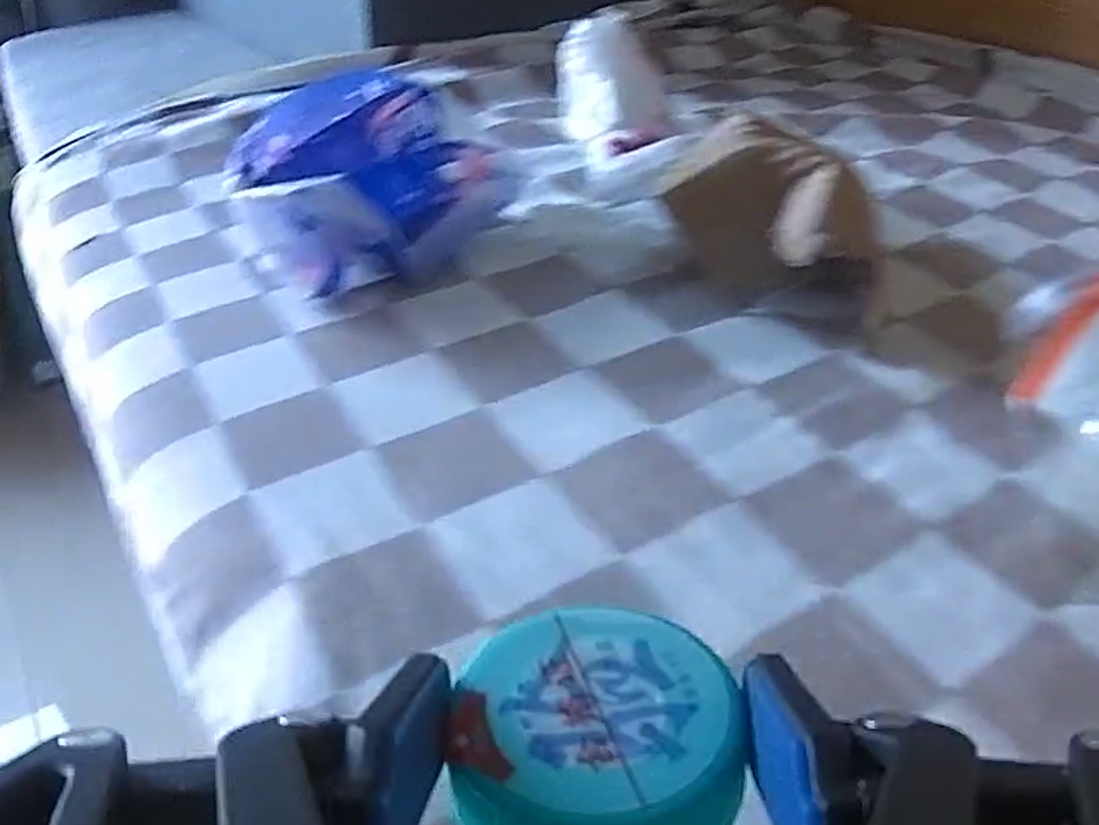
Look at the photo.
To reach the orange strip, the brown paper bag located at (772, 213) would have to move horizontally in the image, toward the right.
the depth move for the orange strip to reach the white crumpled wrapper, relative to the camera, is farther
Since the teal bottle cap located at (596, 770) won't move, the brown paper bag located at (772, 213) must go to the left in the image to meet it.
In the photo, the orange strip appears, relative to the white crumpled wrapper, more to the right.
